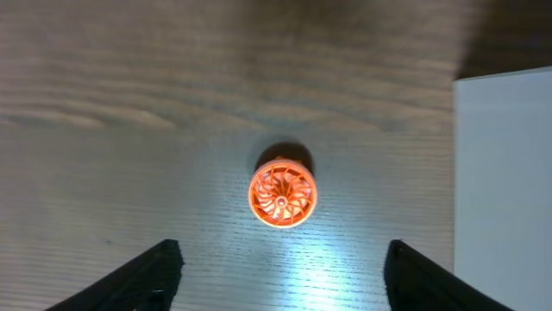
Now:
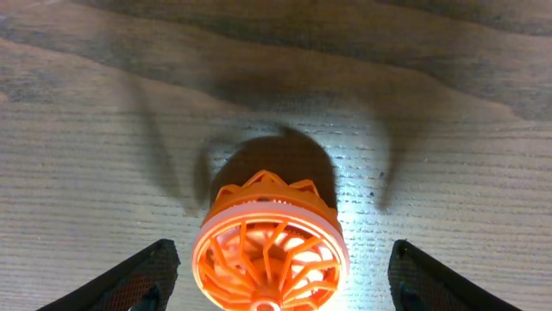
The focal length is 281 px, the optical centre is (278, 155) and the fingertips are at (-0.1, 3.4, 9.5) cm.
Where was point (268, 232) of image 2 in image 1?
[282, 173]
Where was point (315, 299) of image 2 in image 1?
[303, 209]
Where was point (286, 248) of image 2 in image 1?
[289, 180]
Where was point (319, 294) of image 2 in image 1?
[305, 206]
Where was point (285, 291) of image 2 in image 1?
[289, 195]
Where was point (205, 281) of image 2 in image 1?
[253, 201]
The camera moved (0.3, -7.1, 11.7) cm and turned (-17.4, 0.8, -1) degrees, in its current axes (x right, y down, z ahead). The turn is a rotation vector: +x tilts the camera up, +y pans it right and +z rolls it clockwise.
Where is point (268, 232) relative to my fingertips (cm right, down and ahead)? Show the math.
Same point in image 1: (282, 173)
Lens distortion: small
Corrected for the turn = (282, 173) rotated by (17.4, -0.8, 1) degrees = (279, 86)
Shift in y = 86 - 232 = -146 px
Pixels from centre = 86 - 155 = -69 px
Depth = (focal length * move down - pixels from centre * move ahead) / shift = (281 * (-7.1) - (-69) * 11.7) / (-146) = (-1995.1 - (-807.3)) / (-146) = -1187.8 / (-146) = 8.1 cm
Right of the camera = (x - centre x) * depth / focal length = (268 - 278) * 8.1 / 281 = -0.3 cm
Down from the camera = (y - centre y) * depth / focal length = (232 - 155) * 8.1 / 281 = 2.2 cm
From the fingertips = (right, down, depth) - fingertips = (-0.3, 2.2, 8.1) - (-0.1, 3.4, 9.5) = (-0.2, -1.2, -1.4) cm
Between the fingers? maybe
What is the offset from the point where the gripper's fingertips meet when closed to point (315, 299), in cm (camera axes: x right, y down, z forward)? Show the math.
Same point in image 1: (303, 209)
Lens distortion: small
Corrected for the turn = (303, 209) rotated by (17.4, -0.8, 1) degrees = (299, 123)
Shift in y = 123 - 299 = -176 px
Pixels from centre = 123 - 155 = -32 px
Depth = (focal length * move down - pixels from centre * move ahead) / shift = (281 * (-7.1) - (-32) * 11.7) / (-176) = (-1995.1 - (-374.4)) / (-176) = -1620.7 / (-176) = 9.2 cm
Right of the camera = (x - centre x) * depth / focal length = (315 - 278) * 9.2 / 281 = 1.2 cm
Down from the camera = (y - centre y) * depth / focal length = (299 - 155) * 9.2 / 281 = 4.7 cm
From the fingertips = (right, down, depth) - fingertips = (1.2, 4.7, 9.2) - (-0.1, 3.4, 9.5) = (1.3, 1.3, -0.3) cm
Between the fingers? maybe
